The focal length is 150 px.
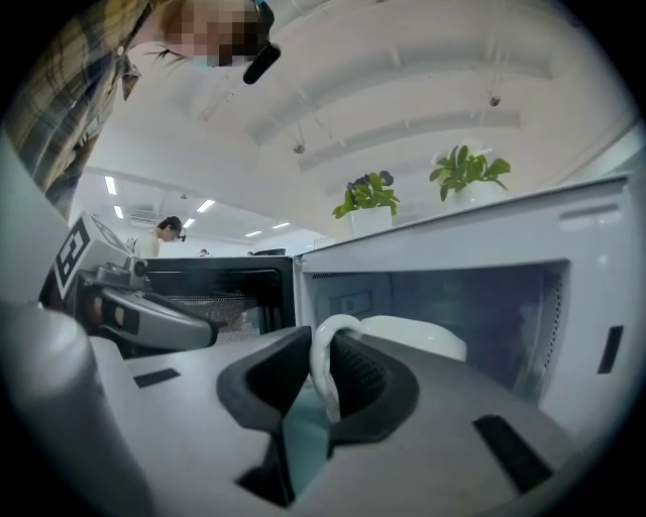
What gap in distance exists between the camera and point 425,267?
8.9cm

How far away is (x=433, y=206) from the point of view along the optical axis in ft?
14.21

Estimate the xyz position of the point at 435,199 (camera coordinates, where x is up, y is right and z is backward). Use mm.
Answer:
(1762, 3578, -4072)

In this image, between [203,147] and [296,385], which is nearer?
[296,385]

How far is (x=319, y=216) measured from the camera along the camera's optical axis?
484.7 cm

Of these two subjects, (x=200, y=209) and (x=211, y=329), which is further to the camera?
(x=200, y=209)

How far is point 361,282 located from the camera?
1.128ft

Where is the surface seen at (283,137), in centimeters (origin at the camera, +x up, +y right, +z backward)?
(226.9, -79.0, -248.1)

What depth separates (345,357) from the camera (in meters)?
0.08

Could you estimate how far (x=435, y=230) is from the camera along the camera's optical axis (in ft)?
0.27

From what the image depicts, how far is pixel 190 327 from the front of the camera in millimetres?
87

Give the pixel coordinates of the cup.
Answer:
(415, 337)

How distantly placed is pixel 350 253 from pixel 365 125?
11.398 ft

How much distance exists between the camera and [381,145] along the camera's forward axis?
2.87 m

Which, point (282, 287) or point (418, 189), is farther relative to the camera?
point (418, 189)

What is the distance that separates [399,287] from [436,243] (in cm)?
33.6

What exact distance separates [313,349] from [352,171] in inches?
169.76

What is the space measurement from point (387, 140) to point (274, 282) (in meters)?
3.79
